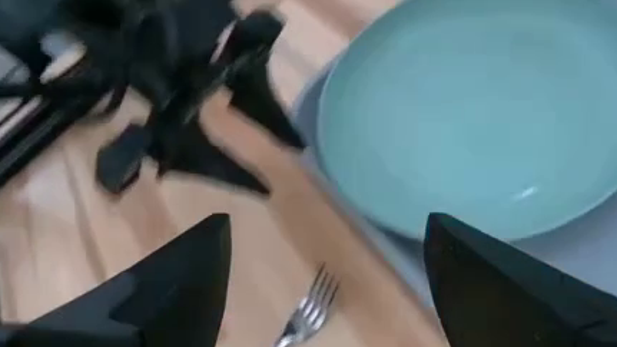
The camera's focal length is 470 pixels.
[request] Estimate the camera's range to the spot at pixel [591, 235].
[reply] approximately 12.7 in
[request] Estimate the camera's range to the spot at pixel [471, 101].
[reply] approximately 15.8 in
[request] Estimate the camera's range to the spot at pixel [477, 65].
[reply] approximately 16.4 in
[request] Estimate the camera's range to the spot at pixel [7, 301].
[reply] approximately 21.4 in
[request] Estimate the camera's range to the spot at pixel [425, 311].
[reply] approximately 13.6 in
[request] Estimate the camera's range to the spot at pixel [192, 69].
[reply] approximately 11.9 in
